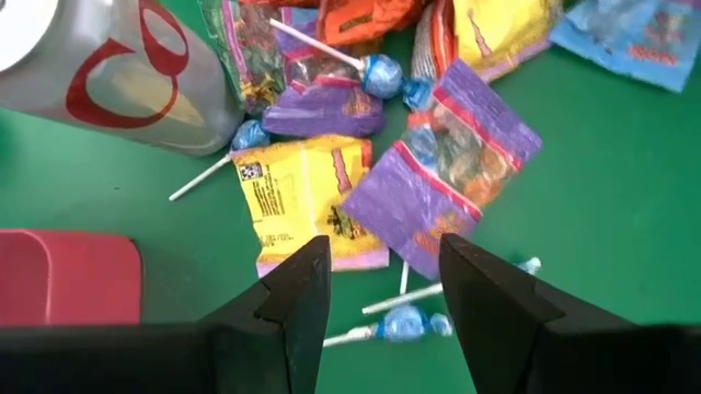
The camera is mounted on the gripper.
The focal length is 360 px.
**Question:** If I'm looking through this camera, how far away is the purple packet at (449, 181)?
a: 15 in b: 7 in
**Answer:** b

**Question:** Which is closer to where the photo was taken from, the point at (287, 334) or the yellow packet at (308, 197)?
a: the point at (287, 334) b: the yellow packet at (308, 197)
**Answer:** a

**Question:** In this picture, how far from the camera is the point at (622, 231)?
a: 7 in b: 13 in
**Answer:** a

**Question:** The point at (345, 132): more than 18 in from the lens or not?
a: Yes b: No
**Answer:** b

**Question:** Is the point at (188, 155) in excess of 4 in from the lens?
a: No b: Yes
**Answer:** b

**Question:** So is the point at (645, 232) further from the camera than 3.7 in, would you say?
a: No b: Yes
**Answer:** b

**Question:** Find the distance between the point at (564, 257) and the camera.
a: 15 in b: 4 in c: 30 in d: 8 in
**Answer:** d

